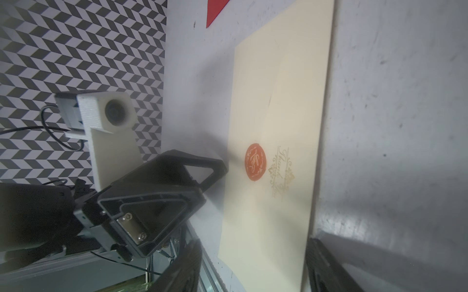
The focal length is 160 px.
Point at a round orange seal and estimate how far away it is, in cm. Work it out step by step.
Pixel: (255, 162)
Opposite edges: (255, 143), (255, 180)
Size in pixels = 180 - 143 = 37 px
Real size ≈ 2.9 cm
Distance from the camera = focal length * real size / size in pixels = 160 * 2.9 / 37 = 12.5 cm
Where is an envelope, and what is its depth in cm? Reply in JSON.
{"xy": [278, 101], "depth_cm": 11.6}
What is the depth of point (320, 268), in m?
0.07
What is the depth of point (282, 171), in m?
0.11
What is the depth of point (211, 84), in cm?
21.0
